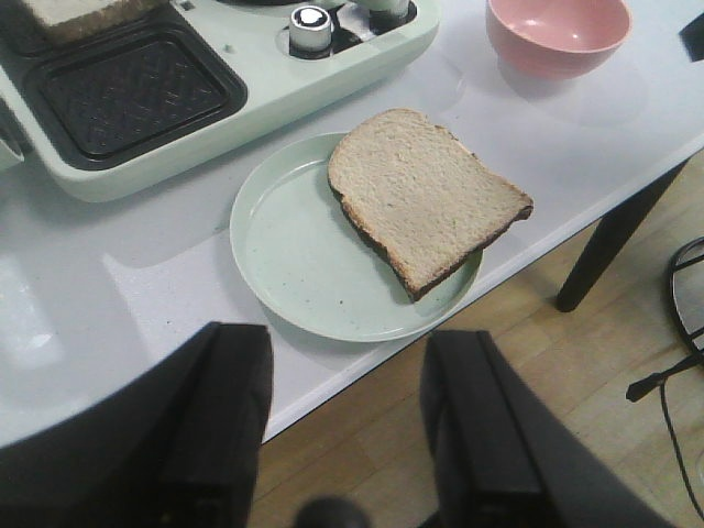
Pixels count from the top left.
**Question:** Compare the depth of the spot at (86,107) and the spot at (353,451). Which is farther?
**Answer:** spot at (353,451)

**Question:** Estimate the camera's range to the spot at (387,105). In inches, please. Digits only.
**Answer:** 19.8

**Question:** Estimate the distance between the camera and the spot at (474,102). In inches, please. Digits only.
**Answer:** 20.2

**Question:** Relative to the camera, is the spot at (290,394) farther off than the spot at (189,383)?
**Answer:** yes

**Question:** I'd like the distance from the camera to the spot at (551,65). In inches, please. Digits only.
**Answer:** 19.0

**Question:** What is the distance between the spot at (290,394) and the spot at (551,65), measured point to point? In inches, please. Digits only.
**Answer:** 14.2

